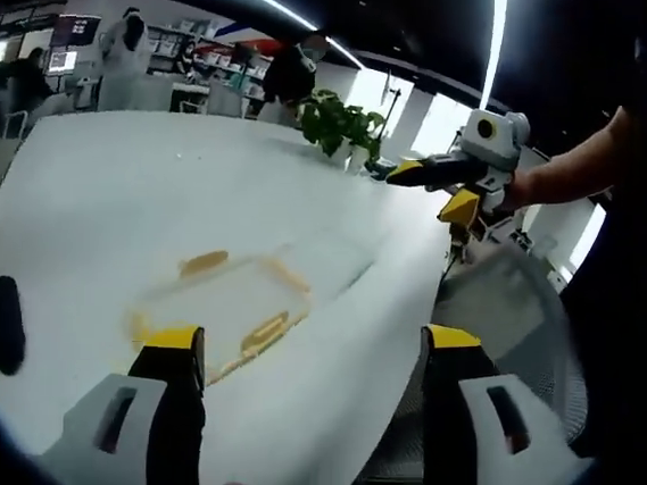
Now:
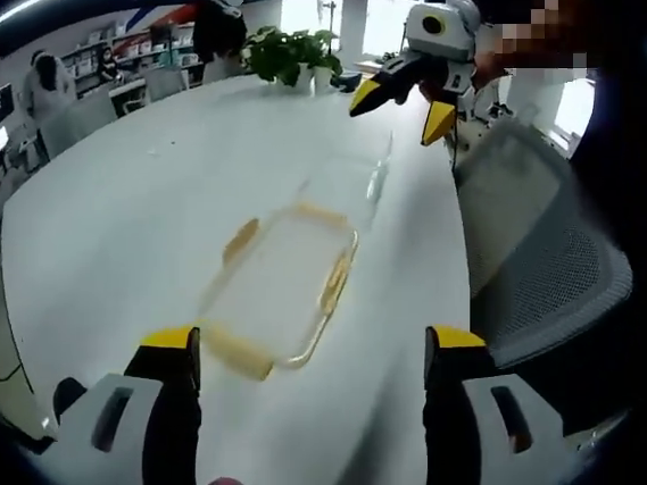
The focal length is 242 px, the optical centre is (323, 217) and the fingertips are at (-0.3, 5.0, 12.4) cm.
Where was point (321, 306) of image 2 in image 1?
[241, 347]
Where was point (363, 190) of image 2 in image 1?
[340, 273]
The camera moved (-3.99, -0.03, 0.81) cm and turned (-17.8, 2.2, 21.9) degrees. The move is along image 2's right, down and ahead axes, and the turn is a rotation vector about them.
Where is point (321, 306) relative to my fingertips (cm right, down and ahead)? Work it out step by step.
In image 1: (241, 347)
Lens distortion: large, but it mostly cancels out here
Without the rotation = (241, 347) rotated by (17.8, -2.2, -21.9) degrees = (277, 283)
Parallax in x = 277 - 321 = -44 px
Pixels from centre = 277 - 323 = -46 px
Depth = (focal length · move right - pixels from centre · move ahead) / parallax = (242 · (-3.99) - (-46) · 0.81) / (-44) = (-965.58 - (-37.26)) / (-44) = -928.32 / (-44) = 21.1 cm
Right of the camera ≈ -0.2 cm
Down from the camera ≈ 8.1 cm
From the fingertips = (right, down, depth) - fingertips = (-0.2, 8.1, 21.1) - (-0.3, 5.0, 12.4) = (0.1, 3.1, 8.7) cm
Between the fingers? no
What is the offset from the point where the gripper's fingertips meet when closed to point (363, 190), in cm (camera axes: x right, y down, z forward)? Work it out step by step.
In image 1: (340, 273)
Lens distortion: small
Without the rotation = (340, 273) rotated by (17.8, -2.2, -21.9) degrees = (336, 190)
Parallax in x = 336 - 363 = -27 px
Pixels from centre = 336 - 323 = 13 px
Depth = (focal length · move right - pixels from centre · move ahead) / parallax = (242 · (-3.99) - 13 · 0.81) / (-27) = (-965.58 - 10.53) / (-27) = -976.11 / (-27) = 36.2 cm
Right of the camera ≈ 6.1 cm
Down from the camera ≈ -4.2 cm
From the fingertips = (right, down, depth) - fingertips = (6.1, -4.2, 36.2) - (-0.3, 5.0, 12.4) = (6.4, -9.2, 23.8) cm
Between the fingers? no
